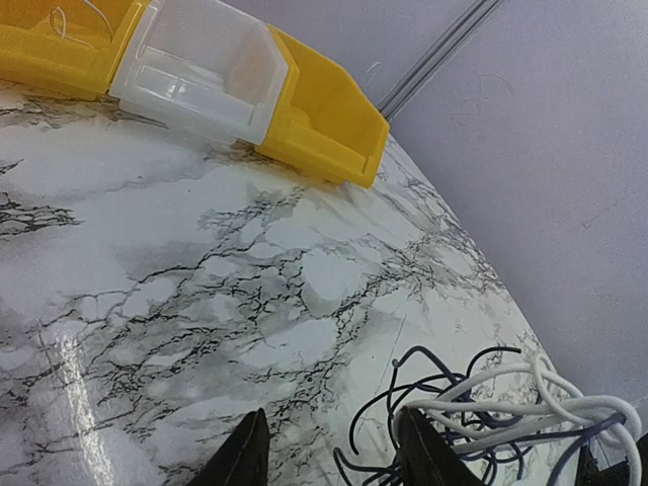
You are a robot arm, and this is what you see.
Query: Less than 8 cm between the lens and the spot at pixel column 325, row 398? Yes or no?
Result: No
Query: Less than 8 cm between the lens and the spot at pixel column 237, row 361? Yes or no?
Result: No
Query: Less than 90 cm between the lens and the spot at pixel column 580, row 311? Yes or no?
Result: Yes
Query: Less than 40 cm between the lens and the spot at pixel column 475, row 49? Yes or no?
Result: No
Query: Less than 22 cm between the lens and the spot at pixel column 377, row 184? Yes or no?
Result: No
